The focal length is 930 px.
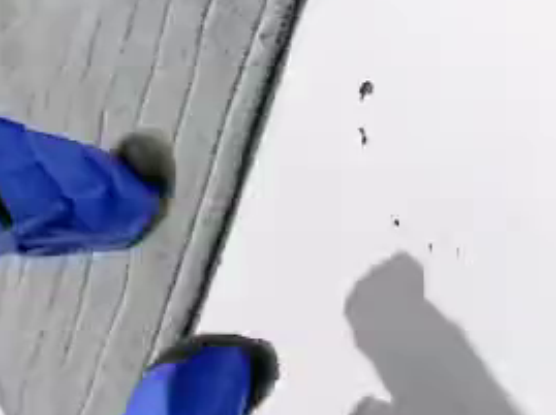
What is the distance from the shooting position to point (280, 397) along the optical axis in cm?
16.4

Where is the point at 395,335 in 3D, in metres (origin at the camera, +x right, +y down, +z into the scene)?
(0.018, 0.020, 0.141)

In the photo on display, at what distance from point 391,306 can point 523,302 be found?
0.088 ft

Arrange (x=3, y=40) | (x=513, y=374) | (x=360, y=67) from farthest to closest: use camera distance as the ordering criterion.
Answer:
(x=3, y=40) → (x=360, y=67) → (x=513, y=374)

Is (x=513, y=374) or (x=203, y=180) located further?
(x=203, y=180)

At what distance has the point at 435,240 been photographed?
0.138 meters

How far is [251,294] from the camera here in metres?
0.178

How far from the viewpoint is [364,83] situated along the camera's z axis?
160 mm

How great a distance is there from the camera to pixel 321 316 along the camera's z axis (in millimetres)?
158

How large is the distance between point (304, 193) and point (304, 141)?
0.033ft

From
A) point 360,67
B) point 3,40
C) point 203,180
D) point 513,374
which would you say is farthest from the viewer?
point 3,40

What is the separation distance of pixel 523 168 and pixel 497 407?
3.2 cm

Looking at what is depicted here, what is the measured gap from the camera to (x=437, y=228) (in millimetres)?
138

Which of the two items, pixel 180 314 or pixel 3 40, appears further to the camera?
pixel 3 40

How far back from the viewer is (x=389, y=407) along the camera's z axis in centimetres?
13.9

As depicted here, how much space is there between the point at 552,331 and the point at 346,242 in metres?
0.047

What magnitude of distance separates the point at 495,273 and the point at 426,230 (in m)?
0.016

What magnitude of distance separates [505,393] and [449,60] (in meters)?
0.052

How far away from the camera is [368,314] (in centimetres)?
14.7

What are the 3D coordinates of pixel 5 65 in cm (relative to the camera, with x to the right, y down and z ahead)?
(-10.5, -5.5, 36.9)

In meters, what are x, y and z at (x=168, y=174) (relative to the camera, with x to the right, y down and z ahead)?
(-0.025, -0.007, 0.215)

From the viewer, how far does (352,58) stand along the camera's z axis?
0.540 feet

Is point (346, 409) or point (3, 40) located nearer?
point (346, 409)
